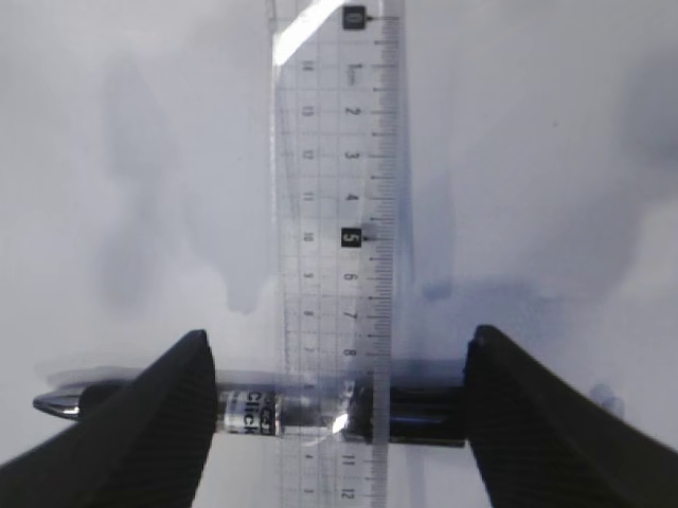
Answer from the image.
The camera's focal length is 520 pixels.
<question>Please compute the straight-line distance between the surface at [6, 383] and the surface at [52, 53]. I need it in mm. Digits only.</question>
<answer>101</answer>
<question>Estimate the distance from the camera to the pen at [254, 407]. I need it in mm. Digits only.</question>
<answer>145</answer>
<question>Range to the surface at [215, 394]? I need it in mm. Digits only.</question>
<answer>119</answer>
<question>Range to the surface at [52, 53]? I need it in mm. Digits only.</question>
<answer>126</answer>
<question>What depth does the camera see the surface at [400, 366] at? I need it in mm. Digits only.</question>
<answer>143</answer>
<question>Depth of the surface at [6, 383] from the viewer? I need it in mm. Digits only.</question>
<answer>160</answer>
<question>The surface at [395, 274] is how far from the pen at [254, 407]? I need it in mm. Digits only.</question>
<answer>54</answer>
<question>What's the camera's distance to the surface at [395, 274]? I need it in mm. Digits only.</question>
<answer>135</answer>
